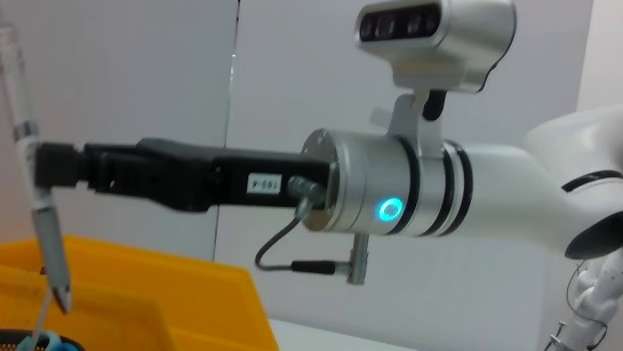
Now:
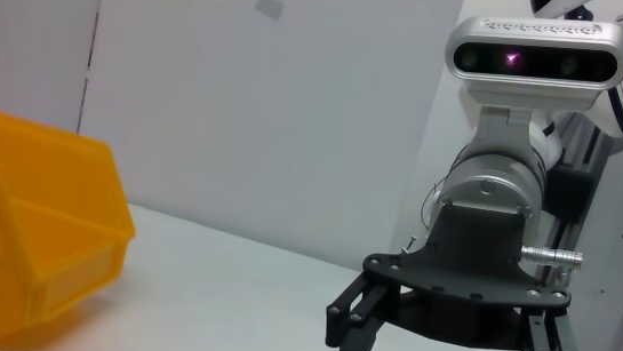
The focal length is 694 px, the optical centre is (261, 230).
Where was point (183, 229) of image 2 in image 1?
[321, 339]
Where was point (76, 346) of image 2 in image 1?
out of view
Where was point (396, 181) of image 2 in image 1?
[534, 272]
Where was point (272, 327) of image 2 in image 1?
out of view
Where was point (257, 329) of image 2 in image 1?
out of view
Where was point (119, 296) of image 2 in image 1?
out of view
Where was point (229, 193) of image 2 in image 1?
[362, 300]
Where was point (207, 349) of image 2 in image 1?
out of view
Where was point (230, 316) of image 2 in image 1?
out of view
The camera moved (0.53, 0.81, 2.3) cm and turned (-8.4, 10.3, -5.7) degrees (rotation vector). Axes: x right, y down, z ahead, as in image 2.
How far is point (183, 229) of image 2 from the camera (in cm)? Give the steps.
In image 1: (321, 339)
Lens distortion: small
Corrected for the turn = (321, 339) rotated by (8.4, -10.3, 5.7) degrees = (190, 236)
Shift in x = 190 − 183 = 7 px, too small to triangulate
Estimated depth ≈ 79.6 cm
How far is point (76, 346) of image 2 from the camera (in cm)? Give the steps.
In image 1: out of view, so can't triangulate
Estimated depth ≈ 46.1 cm
